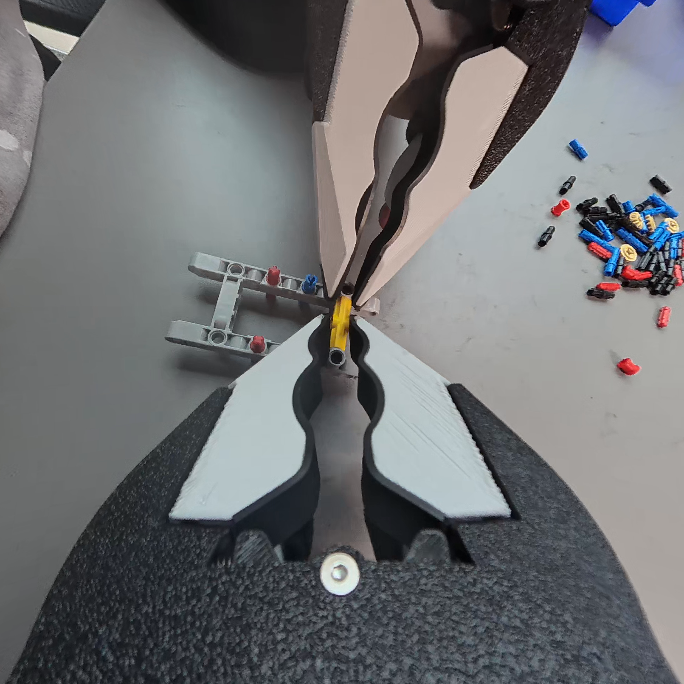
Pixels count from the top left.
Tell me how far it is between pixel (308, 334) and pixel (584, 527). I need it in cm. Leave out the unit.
8.8

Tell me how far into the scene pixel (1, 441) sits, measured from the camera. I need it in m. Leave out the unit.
0.125

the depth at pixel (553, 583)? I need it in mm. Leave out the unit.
53

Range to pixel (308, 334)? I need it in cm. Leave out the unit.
11.8

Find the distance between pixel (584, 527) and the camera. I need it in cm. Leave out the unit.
6.1

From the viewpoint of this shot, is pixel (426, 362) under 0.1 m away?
No.

